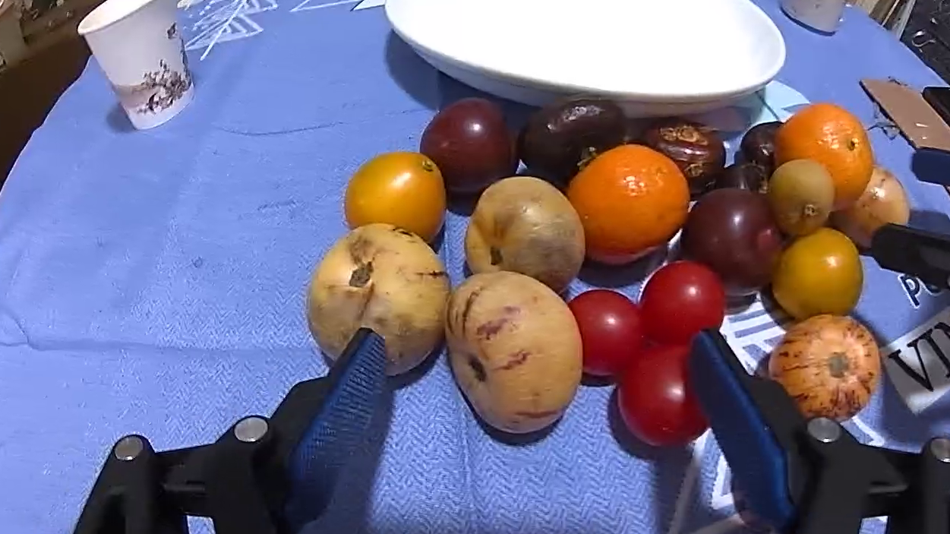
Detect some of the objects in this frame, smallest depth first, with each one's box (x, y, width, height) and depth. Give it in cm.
1. red cherry tomato: [617, 345, 92, 101], 11.7 cm
2. red cherry tomato: [570, 289, 74, 88], 13.5 cm
3. red cherry tomato: [640, 261, 86, 83], 13.8 cm
4. yellow cherry tomato: [772, 228, 91, 93], 14.4 cm
5. small brown kiwi: [768, 159, 67, 77], 14.7 cm
6. dark brown wrinkled fruit: [681, 188, 102, 108], 14.9 cm
7. yellow cherry tomato: [344, 151, 102, 91], 15.4 cm
8. dark brown wrinkled fruit: [420, 97, 97, 97], 17.0 cm
9. dark brown wrinkled fruit: [519, 99, 108, 85], 17.4 cm
10. dark brown wrinkled fruit: [715, 163, 54, 31], 18.6 cm
11. dark brown wrinkled fruit: [642, 118, 84, 79], 19.8 cm
12. dark brown wrinkled fruit: [734, 122, 47, 56], 20.5 cm

